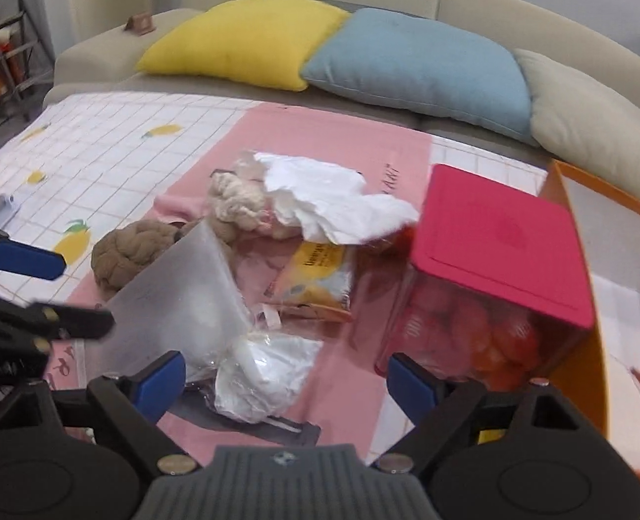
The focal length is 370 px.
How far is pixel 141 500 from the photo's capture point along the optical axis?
4.4 centimetres

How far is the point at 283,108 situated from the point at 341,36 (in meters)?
0.22

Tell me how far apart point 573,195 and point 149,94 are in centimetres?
74.8

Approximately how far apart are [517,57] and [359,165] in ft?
1.93

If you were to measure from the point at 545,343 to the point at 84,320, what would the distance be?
0.26 m

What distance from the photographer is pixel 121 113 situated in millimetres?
589

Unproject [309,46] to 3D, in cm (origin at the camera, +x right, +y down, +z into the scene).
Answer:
(-1.3, -41.4, 63.5)

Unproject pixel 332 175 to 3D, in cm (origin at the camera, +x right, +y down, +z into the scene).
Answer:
(1.2, -8.1, 34.9)

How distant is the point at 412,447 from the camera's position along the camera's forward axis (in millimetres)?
63

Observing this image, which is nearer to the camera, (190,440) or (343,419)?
(190,440)

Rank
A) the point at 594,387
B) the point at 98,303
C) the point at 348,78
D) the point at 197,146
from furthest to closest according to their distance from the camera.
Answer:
the point at 348,78, the point at 197,146, the point at 98,303, the point at 594,387

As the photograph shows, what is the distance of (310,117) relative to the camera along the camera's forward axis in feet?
1.85

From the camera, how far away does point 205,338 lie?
0.23m

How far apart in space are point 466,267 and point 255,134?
0.42 metres

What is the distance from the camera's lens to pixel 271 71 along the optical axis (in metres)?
0.62

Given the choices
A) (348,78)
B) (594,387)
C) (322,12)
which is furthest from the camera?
(322,12)

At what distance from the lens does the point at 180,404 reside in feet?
0.79

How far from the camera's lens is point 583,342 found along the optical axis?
0.582ft

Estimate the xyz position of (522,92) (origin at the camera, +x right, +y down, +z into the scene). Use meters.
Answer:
(0.382, -0.310, 0.564)

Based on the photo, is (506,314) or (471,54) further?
(471,54)

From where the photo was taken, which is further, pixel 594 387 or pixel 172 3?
pixel 172 3

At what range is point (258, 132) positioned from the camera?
0.53 m

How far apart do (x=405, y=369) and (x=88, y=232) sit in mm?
385
